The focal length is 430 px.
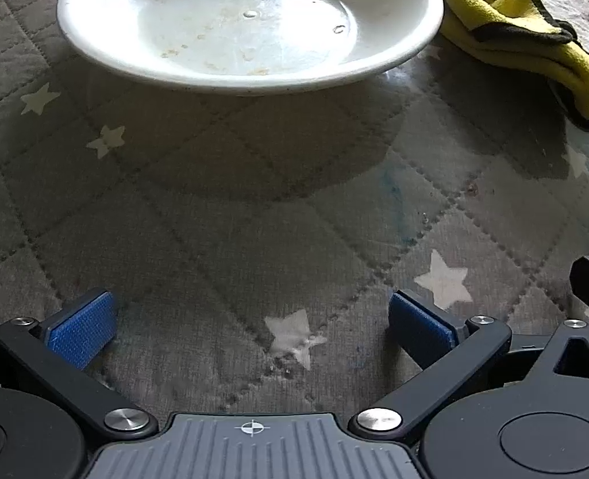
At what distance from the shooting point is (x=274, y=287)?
0.546 ft

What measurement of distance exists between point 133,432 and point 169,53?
21.5 cm

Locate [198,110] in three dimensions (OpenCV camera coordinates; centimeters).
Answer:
(-4.9, -6.6, 20.8)

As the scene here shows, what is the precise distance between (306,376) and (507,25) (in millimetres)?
207

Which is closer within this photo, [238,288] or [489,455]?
[489,455]

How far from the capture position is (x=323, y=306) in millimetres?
165

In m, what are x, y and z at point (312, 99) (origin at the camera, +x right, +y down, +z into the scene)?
(0.010, -0.073, 0.218)

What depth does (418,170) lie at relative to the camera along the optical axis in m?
0.20

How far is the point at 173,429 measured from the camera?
0.208ft

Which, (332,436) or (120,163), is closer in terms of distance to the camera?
(332,436)

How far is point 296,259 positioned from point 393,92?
0.385 feet

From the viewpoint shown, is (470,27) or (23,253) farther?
(470,27)

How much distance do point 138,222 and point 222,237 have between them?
0.04 m

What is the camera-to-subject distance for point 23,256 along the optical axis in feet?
0.52

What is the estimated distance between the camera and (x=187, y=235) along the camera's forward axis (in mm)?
173

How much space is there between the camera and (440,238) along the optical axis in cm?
18.4

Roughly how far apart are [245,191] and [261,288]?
46mm

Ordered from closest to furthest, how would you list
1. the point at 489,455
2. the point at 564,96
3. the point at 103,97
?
the point at 489,455 < the point at 103,97 < the point at 564,96

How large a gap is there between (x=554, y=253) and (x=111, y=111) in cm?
23.8

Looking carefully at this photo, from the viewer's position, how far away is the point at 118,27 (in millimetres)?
215

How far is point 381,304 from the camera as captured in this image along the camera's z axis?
0.547ft

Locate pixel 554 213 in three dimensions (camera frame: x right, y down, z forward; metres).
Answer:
(0.138, -0.010, 0.197)

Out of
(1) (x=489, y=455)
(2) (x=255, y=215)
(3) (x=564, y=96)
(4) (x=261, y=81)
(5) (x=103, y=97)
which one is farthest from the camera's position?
(3) (x=564, y=96)
